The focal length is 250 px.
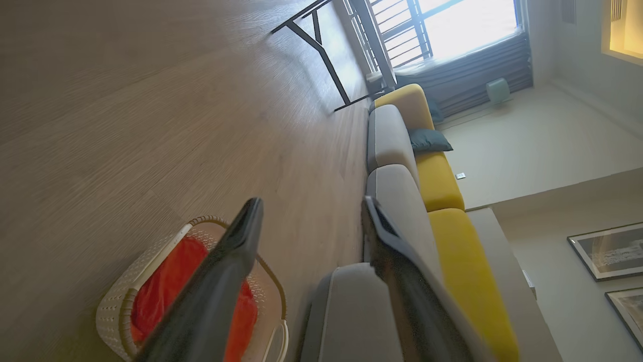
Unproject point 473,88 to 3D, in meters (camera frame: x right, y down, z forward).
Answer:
(2.083, -1.146, 3.256)

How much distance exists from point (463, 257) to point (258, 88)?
161.7 cm

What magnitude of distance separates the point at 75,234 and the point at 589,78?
154.91 inches

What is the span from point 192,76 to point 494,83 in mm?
3590

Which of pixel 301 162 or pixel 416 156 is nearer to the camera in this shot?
pixel 301 162

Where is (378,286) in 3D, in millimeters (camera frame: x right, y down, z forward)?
(170, 325, 698)

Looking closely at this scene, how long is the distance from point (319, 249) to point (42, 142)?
2.824ft

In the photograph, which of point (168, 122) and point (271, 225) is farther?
point (271, 225)

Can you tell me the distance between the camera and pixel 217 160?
68.7cm

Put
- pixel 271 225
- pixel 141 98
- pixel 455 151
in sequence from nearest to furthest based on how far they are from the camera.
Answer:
pixel 141 98, pixel 271 225, pixel 455 151

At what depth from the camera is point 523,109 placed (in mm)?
2892

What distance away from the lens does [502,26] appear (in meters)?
2.985

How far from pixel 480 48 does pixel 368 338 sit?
143.50 inches

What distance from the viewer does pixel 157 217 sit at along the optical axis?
497mm

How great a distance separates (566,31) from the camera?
8.247ft

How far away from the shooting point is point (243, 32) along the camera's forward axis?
1.018 meters

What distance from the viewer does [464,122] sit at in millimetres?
3279

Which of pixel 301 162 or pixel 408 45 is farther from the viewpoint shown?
pixel 408 45

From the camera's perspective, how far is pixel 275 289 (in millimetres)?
524

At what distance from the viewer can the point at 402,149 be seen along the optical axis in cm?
197.1

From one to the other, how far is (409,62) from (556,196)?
240.0 centimetres

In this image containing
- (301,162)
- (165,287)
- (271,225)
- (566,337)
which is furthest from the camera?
(566,337)

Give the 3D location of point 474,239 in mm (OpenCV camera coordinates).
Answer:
(1090, 463, 1696)
